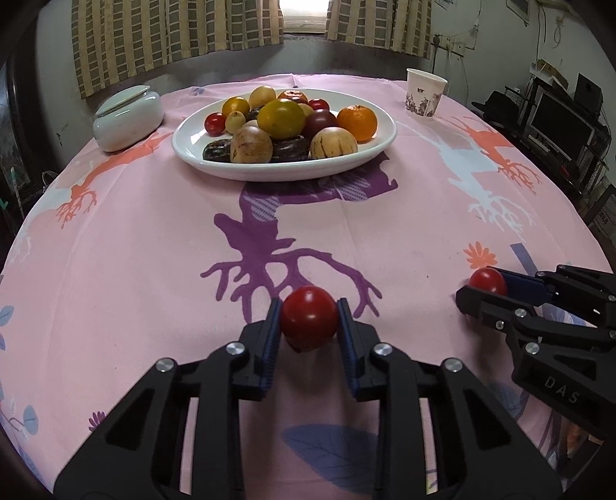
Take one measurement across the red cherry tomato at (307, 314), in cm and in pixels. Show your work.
Real span ≈ 3.0 cm
Opposite edges: (295, 289), (322, 346)
Span in pixels = √((322 - 295)² + (346 - 289)²) = 63 px
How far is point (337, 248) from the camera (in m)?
0.157
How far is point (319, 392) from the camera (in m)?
0.100
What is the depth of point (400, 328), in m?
0.121
